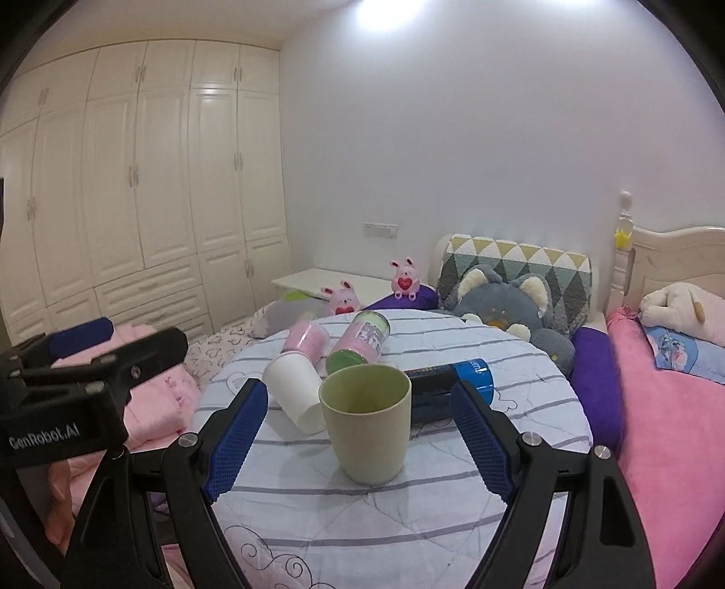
Let me know the depth of point <480, 276>. Roughly is fine.
1.0 m
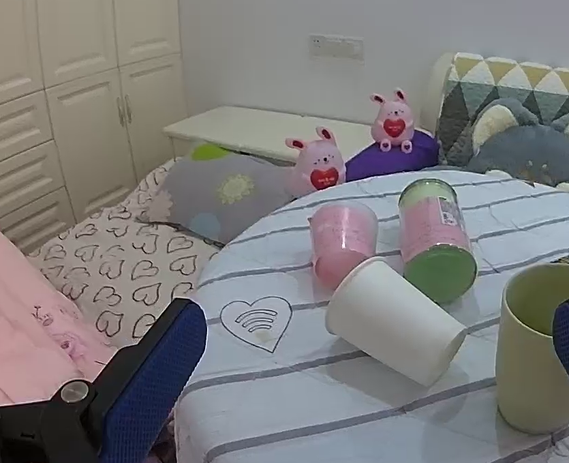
Let me know the depth of point <122, 286>. Roughly is fine.
1.1 m
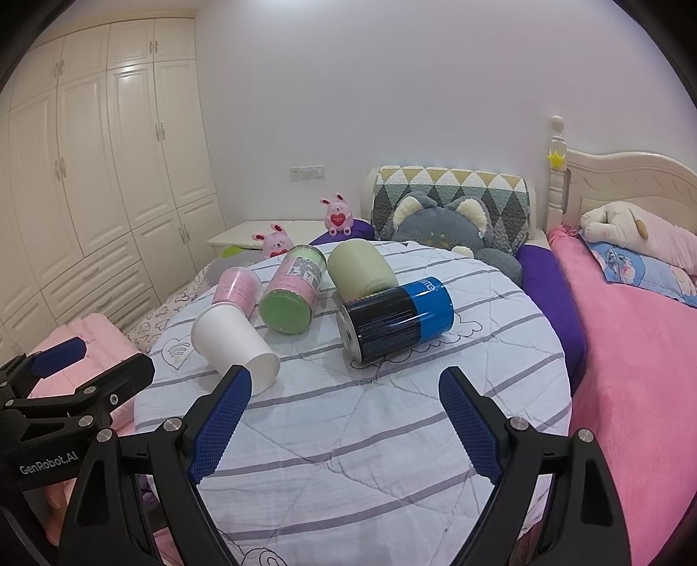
Let me know the depth of point <272, 85>. Roughly is fine.
1.2 m
